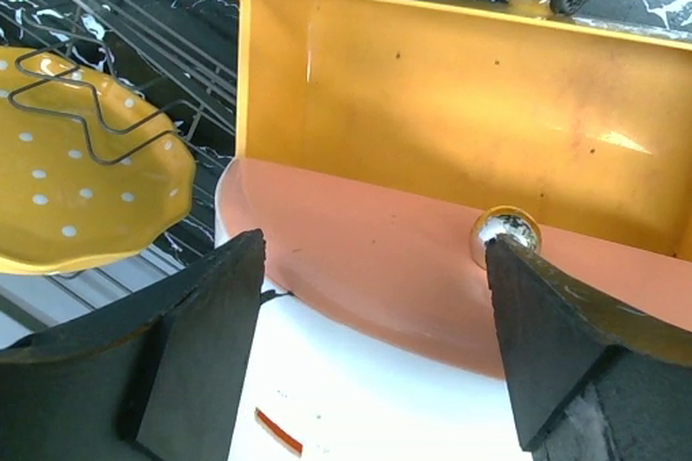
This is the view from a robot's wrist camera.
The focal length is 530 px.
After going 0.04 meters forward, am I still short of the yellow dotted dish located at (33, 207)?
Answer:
Yes
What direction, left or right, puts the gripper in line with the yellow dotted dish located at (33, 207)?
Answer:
Left, judging by the image.
